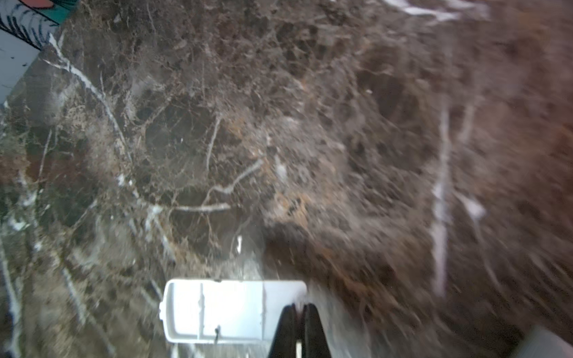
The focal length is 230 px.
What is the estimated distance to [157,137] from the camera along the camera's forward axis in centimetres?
18.0

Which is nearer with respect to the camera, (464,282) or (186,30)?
(464,282)

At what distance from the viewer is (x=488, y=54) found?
0.365 feet

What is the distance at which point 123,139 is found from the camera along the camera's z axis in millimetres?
192

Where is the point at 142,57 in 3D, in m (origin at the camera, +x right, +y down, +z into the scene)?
(-0.118, -0.094, 0.199)

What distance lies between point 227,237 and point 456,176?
0.131 meters

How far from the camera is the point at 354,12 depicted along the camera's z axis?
139 mm

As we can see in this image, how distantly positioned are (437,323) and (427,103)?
10.1 centimetres

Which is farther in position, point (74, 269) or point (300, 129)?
point (74, 269)

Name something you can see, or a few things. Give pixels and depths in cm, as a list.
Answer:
- small white battery cover (220, 312): 9.7 cm

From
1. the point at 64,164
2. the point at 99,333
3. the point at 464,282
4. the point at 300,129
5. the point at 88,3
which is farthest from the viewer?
the point at 88,3

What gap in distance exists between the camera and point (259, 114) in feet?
0.498

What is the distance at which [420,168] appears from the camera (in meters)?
0.114

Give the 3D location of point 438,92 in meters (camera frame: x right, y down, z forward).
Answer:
(0.079, -0.041, 0.116)

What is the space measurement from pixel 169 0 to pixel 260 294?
0.736 ft

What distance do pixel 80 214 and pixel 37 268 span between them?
0.209 feet

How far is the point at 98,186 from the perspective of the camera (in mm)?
194

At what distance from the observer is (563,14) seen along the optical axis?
0.338 feet
